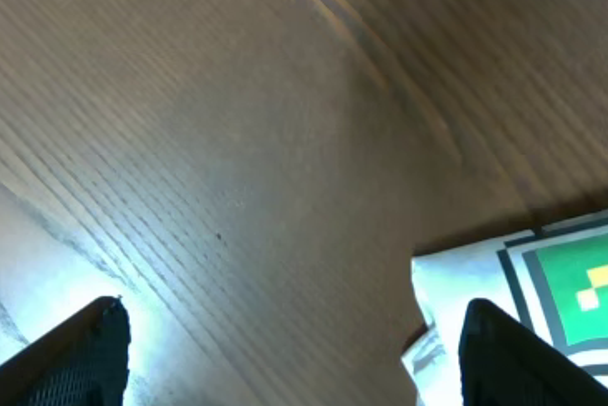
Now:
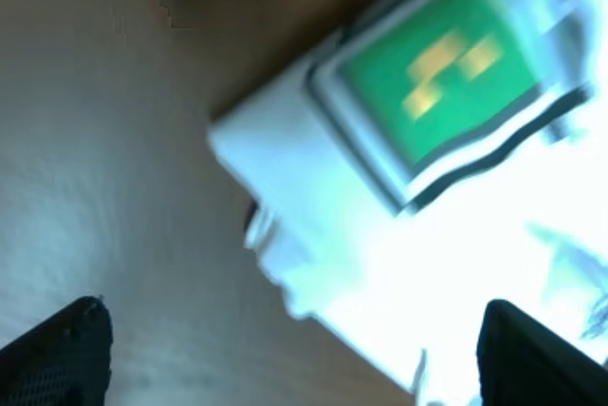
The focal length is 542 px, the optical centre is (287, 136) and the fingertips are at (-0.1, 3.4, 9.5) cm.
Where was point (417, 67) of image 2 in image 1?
[591, 274]
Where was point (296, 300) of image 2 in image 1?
out of view
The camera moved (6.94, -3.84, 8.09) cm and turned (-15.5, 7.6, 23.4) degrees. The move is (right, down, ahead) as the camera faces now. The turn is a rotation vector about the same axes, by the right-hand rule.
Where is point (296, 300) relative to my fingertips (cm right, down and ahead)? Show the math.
Match in image 1: out of view, so can't triangulate
Depth by eye: about 25.7 cm
Right of the camera = (x - centre x) * depth / focal length = (296 - 287) * 25.7 / 542 = 0.4 cm
Down from the camera = (y - centre y) * depth / focal length = (300 - 136) * 25.7 / 542 = 7.8 cm
From the fingertips = (right, down, depth) - fingertips = (0.4, 7.8, 25.7) - (-0.1, 3.4, 9.5) = (0.5, 4.4, 16.2) cm
Between the fingers? no
